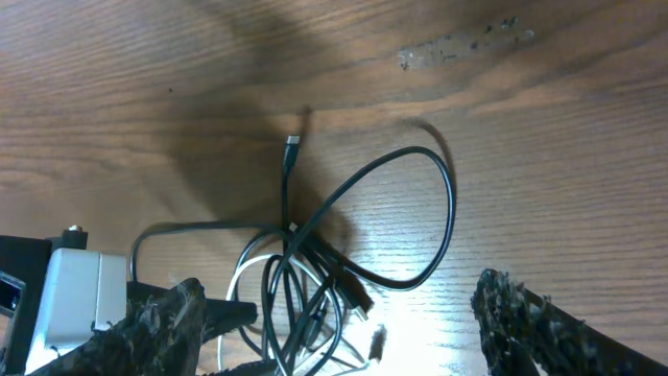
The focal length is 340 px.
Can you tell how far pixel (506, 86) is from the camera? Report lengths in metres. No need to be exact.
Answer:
0.21 m.
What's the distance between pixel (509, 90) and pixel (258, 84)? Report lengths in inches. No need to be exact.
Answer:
7 in.
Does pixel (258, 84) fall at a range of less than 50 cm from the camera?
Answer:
Yes.
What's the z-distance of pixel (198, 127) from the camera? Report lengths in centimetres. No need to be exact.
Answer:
30 cm.
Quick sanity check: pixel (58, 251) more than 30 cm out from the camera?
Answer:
No.
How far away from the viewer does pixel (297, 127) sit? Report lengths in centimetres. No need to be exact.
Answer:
26 cm.
